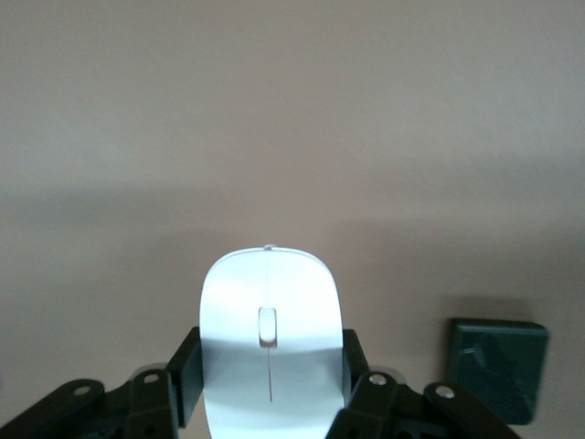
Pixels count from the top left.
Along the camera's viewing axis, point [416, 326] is 0.288 m out.
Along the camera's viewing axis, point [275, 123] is 0.264 m out.
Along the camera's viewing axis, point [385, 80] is 0.257 m out.
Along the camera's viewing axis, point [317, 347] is 0.136 m out.
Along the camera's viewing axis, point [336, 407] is 0.140 m out.
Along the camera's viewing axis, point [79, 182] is 0.274 m out.
